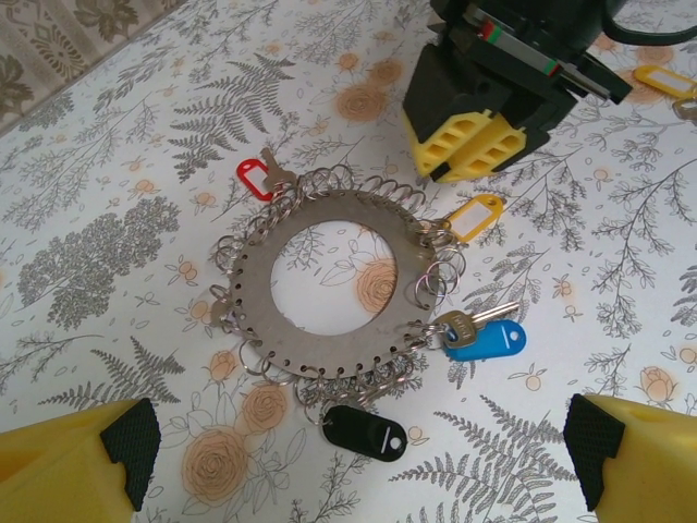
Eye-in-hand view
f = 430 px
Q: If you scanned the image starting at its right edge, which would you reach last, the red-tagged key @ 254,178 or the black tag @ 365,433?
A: the red-tagged key
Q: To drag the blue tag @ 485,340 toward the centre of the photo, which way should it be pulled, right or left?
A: left
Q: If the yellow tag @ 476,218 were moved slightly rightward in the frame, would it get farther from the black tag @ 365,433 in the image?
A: yes
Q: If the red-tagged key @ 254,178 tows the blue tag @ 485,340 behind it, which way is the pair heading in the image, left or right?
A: left
